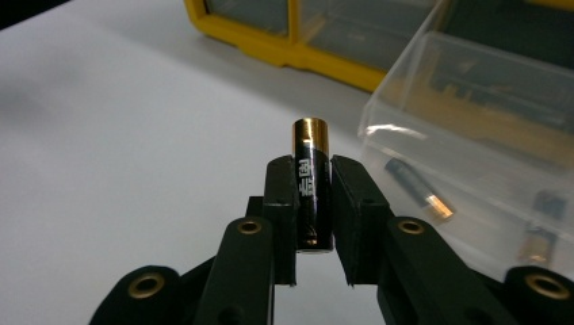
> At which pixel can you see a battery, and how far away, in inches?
(313,186), 4 in
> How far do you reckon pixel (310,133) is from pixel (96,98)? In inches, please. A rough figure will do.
11 in.
